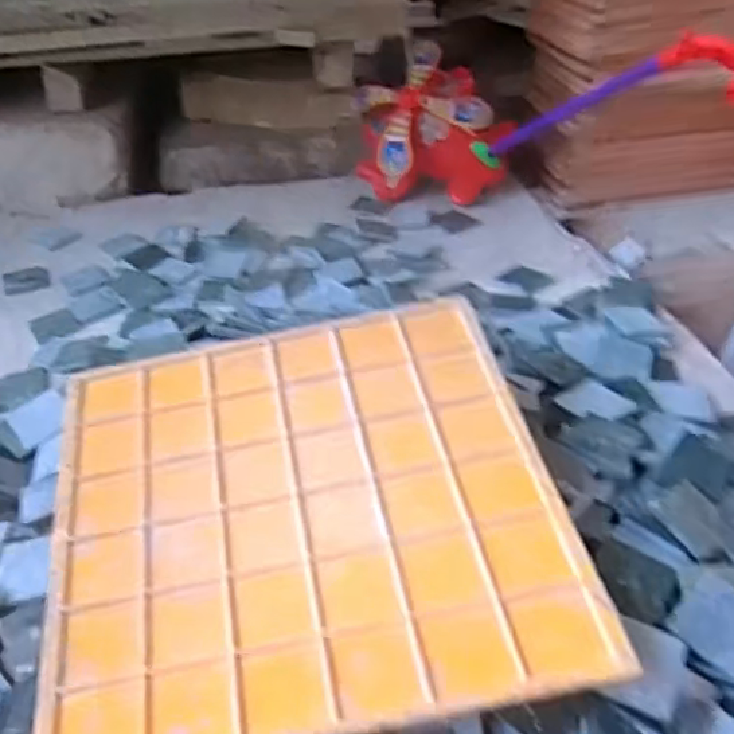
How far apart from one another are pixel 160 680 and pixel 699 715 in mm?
309

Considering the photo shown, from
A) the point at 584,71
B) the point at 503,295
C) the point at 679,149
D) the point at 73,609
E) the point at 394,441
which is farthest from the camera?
the point at 679,149

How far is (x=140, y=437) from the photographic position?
1.899 feet

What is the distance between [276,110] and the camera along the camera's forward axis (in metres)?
1.244

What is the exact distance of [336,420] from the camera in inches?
22.50

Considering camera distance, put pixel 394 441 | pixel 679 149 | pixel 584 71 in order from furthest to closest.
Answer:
pixel 679 149
pixel 584 71
pixel 394 441

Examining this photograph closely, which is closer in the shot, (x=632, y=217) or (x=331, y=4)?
(x=331, y=4)

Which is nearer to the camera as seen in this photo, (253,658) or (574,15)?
(253,658)

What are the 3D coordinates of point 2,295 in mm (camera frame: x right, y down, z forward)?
(-451, -88, 931)

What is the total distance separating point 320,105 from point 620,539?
923mm

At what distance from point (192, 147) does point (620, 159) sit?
0.630m

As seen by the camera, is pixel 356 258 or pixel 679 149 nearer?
pixel 356 258

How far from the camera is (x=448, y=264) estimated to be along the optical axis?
931 millimetres

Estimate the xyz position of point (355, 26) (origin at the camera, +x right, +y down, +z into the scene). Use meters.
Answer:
(-0.017, -0.437, 1.013)

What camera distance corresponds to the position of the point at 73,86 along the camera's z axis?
106.2cm

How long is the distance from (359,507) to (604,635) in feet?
0.553

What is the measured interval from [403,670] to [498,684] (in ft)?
0.169

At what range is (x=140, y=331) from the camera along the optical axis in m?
0.839

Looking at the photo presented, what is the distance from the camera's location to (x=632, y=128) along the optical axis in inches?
45.16

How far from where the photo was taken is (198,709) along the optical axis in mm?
428

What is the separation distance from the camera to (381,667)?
1.424ft

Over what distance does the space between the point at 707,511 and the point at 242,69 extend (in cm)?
95.3

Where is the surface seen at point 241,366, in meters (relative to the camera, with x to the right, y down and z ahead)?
(-0.102, 0.000, 0.621)
